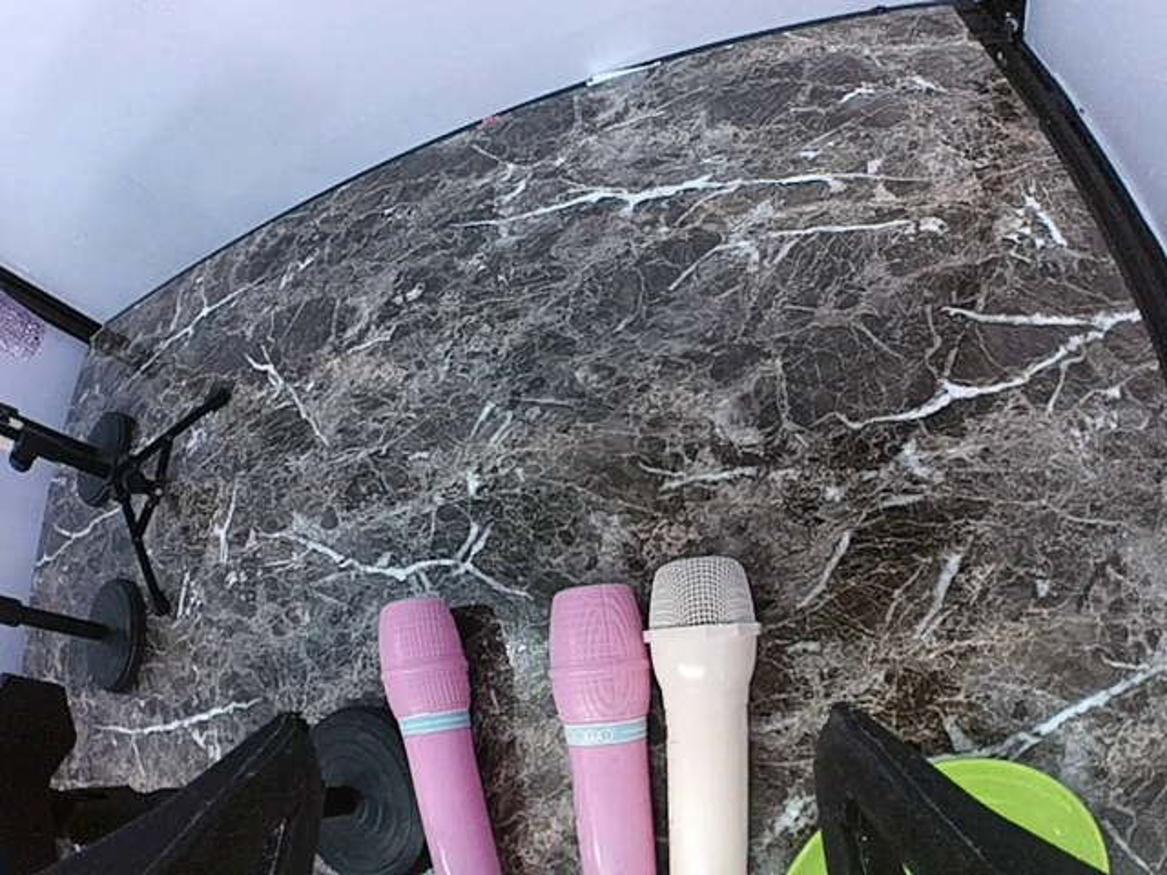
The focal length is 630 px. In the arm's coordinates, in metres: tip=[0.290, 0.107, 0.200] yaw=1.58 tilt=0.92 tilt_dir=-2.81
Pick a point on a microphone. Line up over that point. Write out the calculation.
Microphone: at (602, 684)
Spot straight below the gripper: (720, 715)
Gap right in the picture ≈ -0.048 m
Gap up in the picture ≈ 0.015 m
Picture right, in the arm's axes = (cos(yaw), sin(yaw)) = (cos(1.58), sin(1.58)) = (-0.009, 1.000)
Picture up, in the arm's axes = (-sin(yaw), cos(yaw)) = (-1.000, -0.009)
Move = gap right × picture right + gap up × picture up = -0.048 × (-0.009, 1.000) + 0.015 × (-1.000, -0.009) = (-0.015, -0.048) m
Goal = tip + move = (0.290, 0.107) + (-0.015, -0.048) = (0.275, 0.059) m
Length of the move = √((-0.015)² + (-0.048)²) = 0.050 m
Lined up to begin with (within 0.02 m)? 0.050 ≥ 0.02, so no
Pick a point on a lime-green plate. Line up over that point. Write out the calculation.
Lime-green plate: at (1027, 797)
Spot straight below the gripper: (720, 715)
Gap right in the picture ≈ 0.130 m
Gap up in the picture ≈ -0.053 m
Picture right, in the arm's axes = (cos(yaw), sin(yaw)) = (cos(1.58), sin(1.58)) = (-0.009, 1.000)
Picture up, in the arm's axes = (-sin(yaw), cos(yaw)) = (-1.000, -0.009)
Move = gap right × picture right + gap up × picture up = 0.130 × (-0.009, 1.000) + (-0.053) × (-1.000, -0.009) = (0.052, 0.130) m
Goal = tip + move = (0.290, 0.107) + (0.052, 0.130) = (0.342, 0.237) m
Length of the move = √(0.052² + 0.130²) = 0.140 m
Lined up to begin with (within 0.02 m)? 0.140 ≥ 0.02, so no
